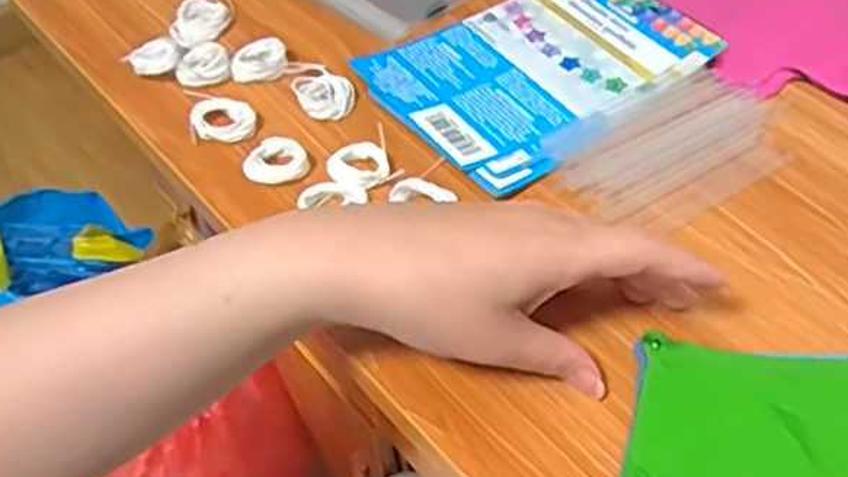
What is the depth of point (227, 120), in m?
0.464
